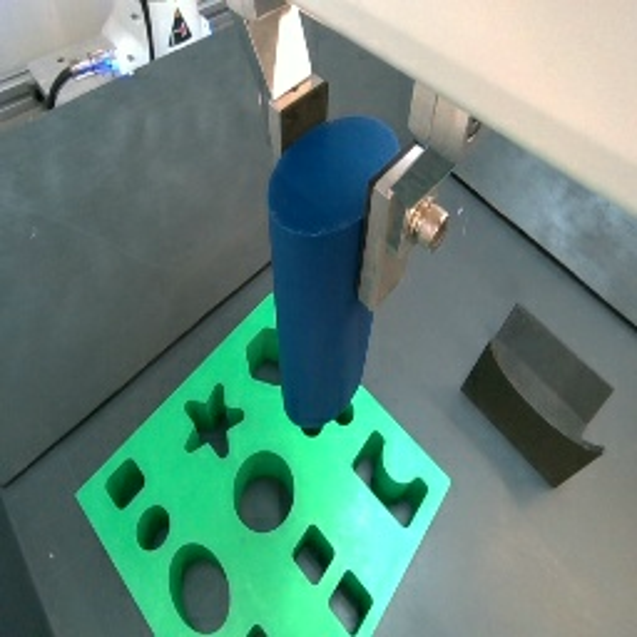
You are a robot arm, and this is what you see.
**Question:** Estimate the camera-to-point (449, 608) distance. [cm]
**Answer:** 35.1 centimeters.

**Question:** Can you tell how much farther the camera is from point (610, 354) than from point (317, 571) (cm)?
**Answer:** 13.4 centimeters.

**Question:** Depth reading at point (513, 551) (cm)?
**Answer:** 37.7 centimeters.

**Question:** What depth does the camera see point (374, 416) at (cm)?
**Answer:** 37.4 centimeters.

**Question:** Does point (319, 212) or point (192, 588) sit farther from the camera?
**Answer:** Point (192, 588).

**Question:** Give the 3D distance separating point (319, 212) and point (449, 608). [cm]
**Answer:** 34.2 centimeters.

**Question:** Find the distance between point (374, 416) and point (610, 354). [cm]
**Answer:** 34.2 centimeters.

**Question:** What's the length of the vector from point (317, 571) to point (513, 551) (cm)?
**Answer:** 19.4 centimeters.

